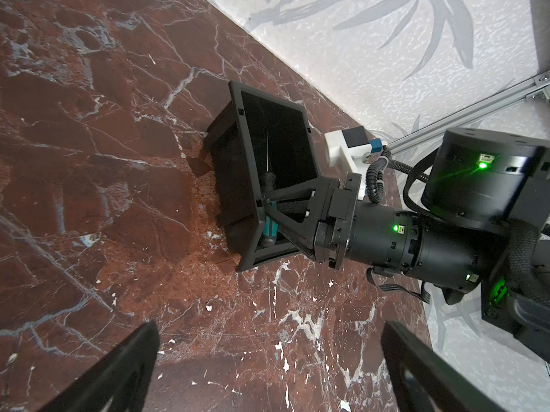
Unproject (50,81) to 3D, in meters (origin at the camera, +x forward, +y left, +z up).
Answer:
(0.195, 0.194, 0.101)

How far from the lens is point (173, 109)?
10.58 inches

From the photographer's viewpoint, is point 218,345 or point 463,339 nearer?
point 218,345

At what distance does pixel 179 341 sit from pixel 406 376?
7.78 inches

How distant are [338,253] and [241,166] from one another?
12.5 centimetres

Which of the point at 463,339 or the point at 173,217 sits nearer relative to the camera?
the point at 173,217

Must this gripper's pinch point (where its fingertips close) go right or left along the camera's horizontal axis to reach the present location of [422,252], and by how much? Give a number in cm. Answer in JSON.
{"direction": "right", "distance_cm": 12.5}

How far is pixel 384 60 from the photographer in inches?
20.33

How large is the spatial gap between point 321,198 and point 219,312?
0.505 feet

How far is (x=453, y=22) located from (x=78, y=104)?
63.0cm

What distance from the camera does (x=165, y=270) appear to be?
221 millimetres

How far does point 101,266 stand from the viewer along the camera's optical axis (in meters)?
0.188

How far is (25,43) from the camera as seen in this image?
189 mm

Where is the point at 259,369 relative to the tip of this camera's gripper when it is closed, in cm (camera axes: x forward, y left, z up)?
(16.6, 1.5, -12.1)

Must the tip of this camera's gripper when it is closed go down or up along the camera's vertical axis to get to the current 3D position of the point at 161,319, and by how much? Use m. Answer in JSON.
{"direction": "down", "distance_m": 0.046}

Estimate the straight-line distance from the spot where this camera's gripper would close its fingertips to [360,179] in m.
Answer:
0.154

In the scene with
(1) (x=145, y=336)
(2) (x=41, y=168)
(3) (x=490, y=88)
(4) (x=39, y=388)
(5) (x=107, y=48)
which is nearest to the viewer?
(1) (x=145, y=336)

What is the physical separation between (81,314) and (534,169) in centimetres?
32.9

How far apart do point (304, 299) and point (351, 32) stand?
474mm

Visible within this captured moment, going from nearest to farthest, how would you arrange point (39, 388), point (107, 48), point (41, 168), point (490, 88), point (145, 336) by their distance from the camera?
point (145, 336)
point (39, 388)
point (41, 168)
point (107, 48)
point (490, 88)

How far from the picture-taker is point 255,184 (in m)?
0.220

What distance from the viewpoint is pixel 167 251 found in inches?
8.86

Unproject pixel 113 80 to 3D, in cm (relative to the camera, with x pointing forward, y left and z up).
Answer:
(23.1, 16.4, 12.0)

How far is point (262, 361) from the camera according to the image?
266mm

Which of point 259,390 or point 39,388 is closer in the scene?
point 39,388

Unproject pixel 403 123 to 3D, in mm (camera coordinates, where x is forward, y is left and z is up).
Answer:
(715, -391, 237)

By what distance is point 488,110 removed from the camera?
24.89 inches
